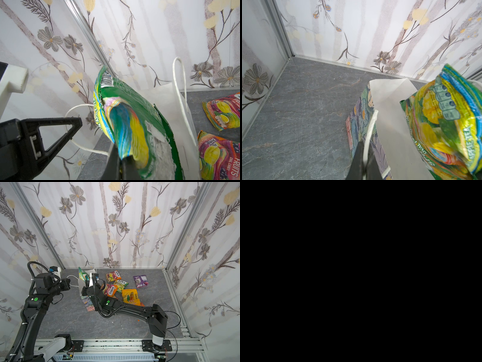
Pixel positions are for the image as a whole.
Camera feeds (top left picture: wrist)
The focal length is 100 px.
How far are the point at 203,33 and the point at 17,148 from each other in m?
0.586

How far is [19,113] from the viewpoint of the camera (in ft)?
1.218

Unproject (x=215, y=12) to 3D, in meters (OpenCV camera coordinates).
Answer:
(0.334, -0.253, 0.349)

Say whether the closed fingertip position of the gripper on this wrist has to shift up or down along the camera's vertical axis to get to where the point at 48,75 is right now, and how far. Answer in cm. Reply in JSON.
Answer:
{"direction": "up", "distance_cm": 10.9}

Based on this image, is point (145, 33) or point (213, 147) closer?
point (213, 147)

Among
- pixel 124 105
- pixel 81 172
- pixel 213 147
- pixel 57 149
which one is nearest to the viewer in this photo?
pixel 124 105

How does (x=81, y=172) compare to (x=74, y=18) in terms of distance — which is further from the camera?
(x=74, y=18)

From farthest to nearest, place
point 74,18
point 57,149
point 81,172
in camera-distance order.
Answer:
point 74,18 > point 81,172 > point 57,149

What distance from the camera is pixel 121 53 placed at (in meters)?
0.607

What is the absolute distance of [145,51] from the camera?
1.767 feet

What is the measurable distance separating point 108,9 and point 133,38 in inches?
6.92

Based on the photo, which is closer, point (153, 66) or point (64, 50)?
point (64, 50)

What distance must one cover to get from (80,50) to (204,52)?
0.607 m

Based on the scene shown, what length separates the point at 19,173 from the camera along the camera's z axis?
0.099 metres

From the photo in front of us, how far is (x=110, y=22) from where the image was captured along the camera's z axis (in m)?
0.521

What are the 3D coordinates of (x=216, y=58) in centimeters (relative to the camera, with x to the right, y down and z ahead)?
(40.8, -12.4, 42.8)

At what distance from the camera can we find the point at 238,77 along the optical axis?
1.417ft

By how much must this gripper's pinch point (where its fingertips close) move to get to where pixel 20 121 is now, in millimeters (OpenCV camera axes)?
(-106, -17, 12)

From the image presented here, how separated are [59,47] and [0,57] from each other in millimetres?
204

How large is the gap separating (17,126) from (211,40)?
0.594 m

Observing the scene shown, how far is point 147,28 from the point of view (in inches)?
18.41

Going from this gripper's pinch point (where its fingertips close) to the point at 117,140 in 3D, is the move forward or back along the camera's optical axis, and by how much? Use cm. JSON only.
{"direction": "back", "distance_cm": 1.7}

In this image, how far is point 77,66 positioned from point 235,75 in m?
0.739

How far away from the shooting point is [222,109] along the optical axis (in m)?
0.354

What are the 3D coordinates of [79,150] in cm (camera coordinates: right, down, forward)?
(-20.3, 28.0, 50.9)

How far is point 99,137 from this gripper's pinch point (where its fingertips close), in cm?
56.9

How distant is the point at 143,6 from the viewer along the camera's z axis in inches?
16.62
